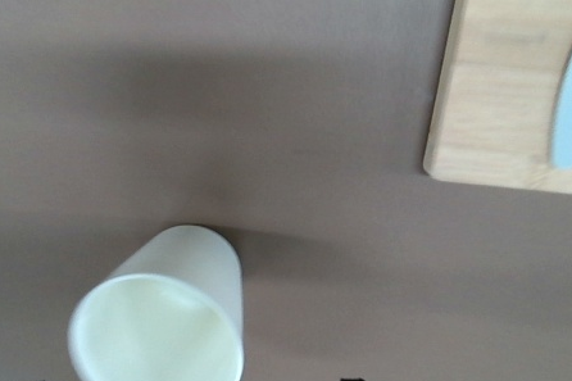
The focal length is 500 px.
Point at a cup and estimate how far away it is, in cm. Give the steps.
Location: (169, 377)
Edge pixels: (69, 328), (241, 324)
Apparent span = √((241 − 69)² + (328 − 324)²) = 172 px
Physical span ≈ 7.4 cm
Depth = focal length × physical span / apparent span = 500 × 7.4 / 172 = 21.5 cm
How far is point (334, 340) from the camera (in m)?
0.290
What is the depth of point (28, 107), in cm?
26.7
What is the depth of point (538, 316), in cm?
26.9
